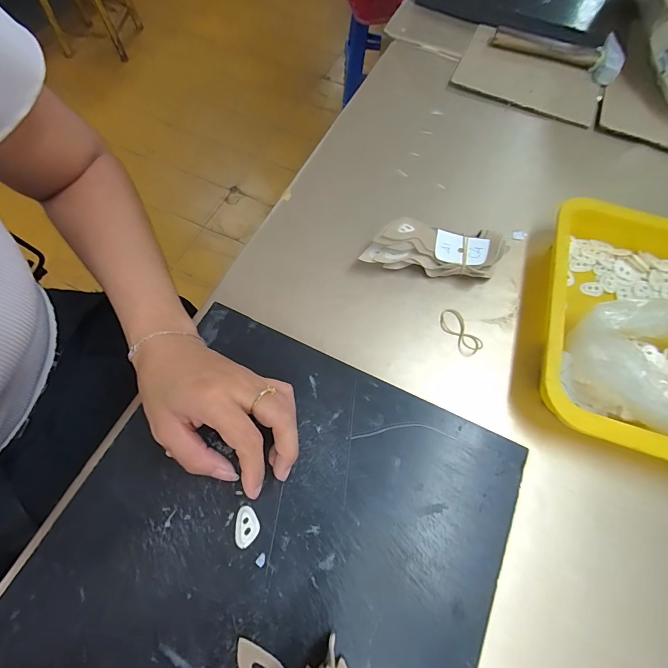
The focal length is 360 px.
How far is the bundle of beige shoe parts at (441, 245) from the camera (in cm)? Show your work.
Edges: (372, 239), (498, 261)
Physical span parallel to the image plane ≈ 13.3 cm
Span in the image = sqrt((498 - 372)^2 + (261 - 239)^2) = 128 px
Distance = focal length * physical span / span in the image = 360 * 13.3 / 128 = 37.4 cm
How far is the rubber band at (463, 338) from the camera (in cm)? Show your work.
Edges: (442, 311), (476, 353)
Physical span parallel to the image plane ≈ 5.4 cm
Span in the image = sqrt((476 - 442)^2 + (353 - 311)^2) = 54 px
Distance = focal length * physical span / span in the image = 360 * 5.4 / 54 = 36.0 cm
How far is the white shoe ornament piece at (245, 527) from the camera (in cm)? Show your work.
Edges: (246, 505), (244, 549)
Physical span parallel to the image plane ≈ 3.3 cm
Span in the image = sqrt((246 - 244)^2 + (549 - 505)^2) = 44 px
Distance = focal length * physical span / span in the image = 360 * 3.3 / 44 = 27.0 cm
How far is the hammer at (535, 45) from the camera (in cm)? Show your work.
Edges: (499, 26), (621, 71)
Physical span parallel to the image plane ≈ 19.9 cm
Span in the image = sqrt((621 - 499)^2 + (71 - 26)^2) = 130 px
Distance = focal length * physical span / span in the image = 360 * 19.9 / 130 = 55.1 cm
